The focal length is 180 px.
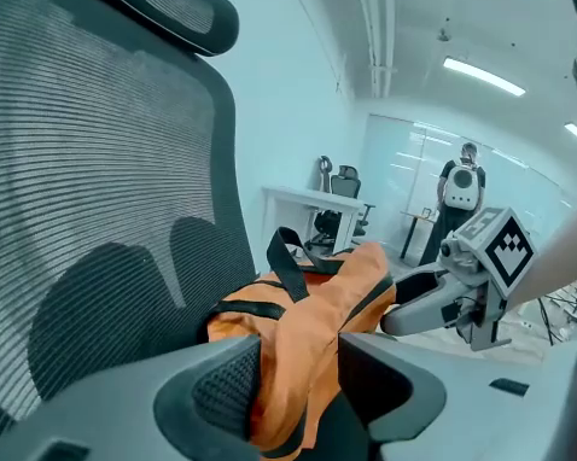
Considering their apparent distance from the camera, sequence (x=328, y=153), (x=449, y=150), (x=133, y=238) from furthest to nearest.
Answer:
(x=449, y=150) > (x=328, y=153) > (x=133, y=238)

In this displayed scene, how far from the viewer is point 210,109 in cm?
32.3

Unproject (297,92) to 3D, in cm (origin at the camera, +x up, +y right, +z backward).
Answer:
(107.9, 5.7, -125.8)

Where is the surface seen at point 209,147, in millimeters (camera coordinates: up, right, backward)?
(163, -155, -334)

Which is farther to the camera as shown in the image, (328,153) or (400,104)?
(400,104)

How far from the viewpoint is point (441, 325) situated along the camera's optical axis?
0.462 feet

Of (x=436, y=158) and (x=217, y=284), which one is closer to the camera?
(x=217, y=284)

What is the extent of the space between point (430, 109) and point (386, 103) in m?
0.84

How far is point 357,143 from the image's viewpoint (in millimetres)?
3239

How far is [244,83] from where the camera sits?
0.80m

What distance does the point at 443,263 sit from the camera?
0.627ft

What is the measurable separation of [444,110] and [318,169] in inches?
118.65

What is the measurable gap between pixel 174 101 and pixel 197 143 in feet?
0.27

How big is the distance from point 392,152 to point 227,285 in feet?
12.47

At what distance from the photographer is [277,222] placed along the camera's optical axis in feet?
4.81

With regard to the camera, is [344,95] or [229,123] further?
[344,95]

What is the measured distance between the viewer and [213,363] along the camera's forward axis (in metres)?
0.06

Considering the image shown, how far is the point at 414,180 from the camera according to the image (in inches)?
117.78

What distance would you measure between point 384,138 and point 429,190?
1.30 metres

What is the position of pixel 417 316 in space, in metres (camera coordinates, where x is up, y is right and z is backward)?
(-0.087, 0.131, -0.149)

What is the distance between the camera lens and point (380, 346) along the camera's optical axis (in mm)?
63

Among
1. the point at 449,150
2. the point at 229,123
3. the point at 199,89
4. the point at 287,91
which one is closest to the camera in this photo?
the point at 199,89

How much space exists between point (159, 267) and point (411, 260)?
143.62 inches
